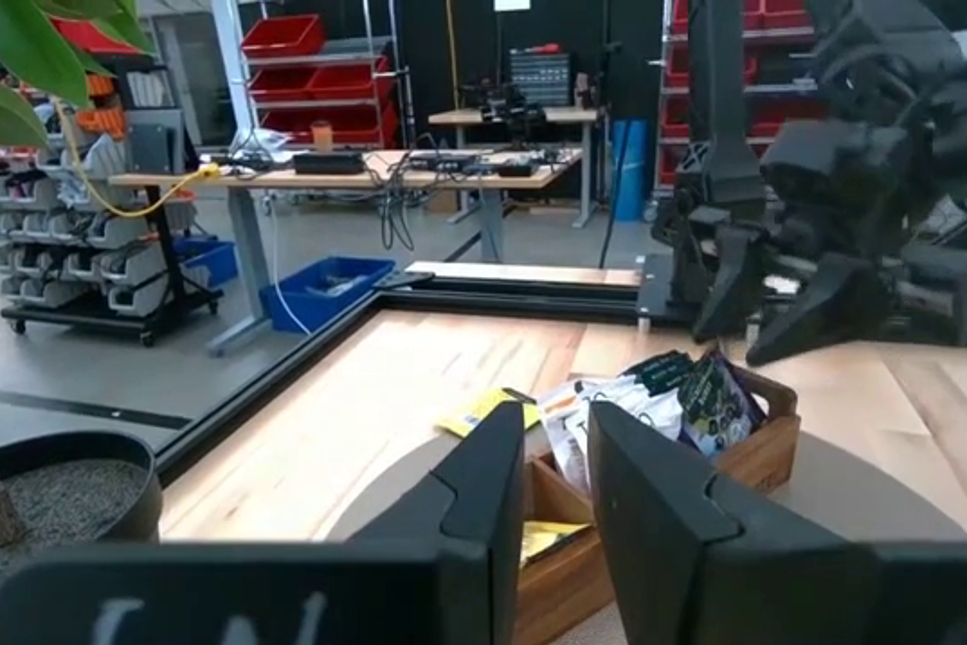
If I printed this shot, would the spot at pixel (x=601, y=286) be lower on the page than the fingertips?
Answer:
No
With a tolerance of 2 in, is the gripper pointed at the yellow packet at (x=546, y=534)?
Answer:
No
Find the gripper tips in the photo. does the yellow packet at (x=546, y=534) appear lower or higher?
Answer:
Lower
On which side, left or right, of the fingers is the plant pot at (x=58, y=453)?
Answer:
Left
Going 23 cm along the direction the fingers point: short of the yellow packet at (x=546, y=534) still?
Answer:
No
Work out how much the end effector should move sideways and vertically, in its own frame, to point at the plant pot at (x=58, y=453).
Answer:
24.1 cm to the left and 10.6 cm down
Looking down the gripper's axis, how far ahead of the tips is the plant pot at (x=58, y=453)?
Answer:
16.0 cm
